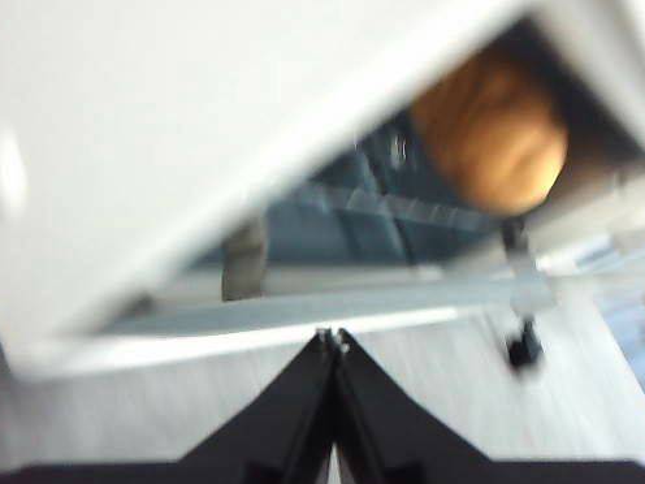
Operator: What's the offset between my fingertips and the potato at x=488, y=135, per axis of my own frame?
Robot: Right 77 millimetres, up 11 millimetres, forward 189 millimetres
